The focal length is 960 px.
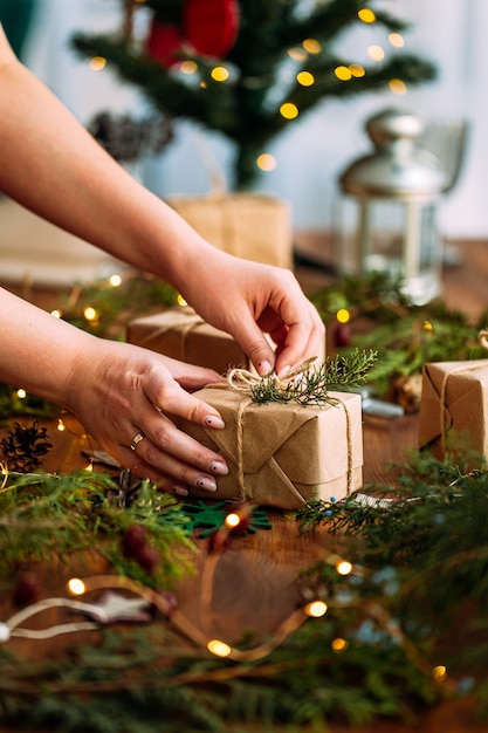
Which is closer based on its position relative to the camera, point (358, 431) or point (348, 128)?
point (358, 431)

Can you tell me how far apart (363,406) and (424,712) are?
2.06ft

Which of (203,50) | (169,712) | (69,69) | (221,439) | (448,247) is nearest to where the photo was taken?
(169,712)

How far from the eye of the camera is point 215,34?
72.1 inches

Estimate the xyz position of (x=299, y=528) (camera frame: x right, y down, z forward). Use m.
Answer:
(0.05, 0.14, 0.83)

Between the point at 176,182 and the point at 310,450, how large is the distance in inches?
112

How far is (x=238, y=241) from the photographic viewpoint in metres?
1.84

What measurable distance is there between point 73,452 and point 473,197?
280cm

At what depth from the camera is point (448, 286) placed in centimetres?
192

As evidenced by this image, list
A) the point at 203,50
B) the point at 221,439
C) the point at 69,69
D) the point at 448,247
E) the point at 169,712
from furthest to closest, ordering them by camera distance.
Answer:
the point at 69,69
the point at 448,247
the point at 203,50
the point at 221,439
the point at 169,712

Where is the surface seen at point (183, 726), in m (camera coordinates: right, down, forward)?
(-0.03, 0.21, 0.55)

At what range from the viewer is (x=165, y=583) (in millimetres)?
717

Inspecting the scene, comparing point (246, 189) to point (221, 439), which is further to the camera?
point (246, 189)

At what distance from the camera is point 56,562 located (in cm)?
76

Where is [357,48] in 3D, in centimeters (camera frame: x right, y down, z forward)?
(38, -106, 321)

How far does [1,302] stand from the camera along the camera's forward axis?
90cm

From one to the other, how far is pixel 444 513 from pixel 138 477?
0.29 m

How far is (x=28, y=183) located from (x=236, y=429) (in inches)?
19.8

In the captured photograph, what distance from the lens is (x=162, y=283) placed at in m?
1.53

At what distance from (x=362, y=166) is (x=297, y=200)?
1813 millimetres

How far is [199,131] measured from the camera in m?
2.09

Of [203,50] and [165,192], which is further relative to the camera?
[165,192]

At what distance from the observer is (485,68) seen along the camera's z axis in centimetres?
331
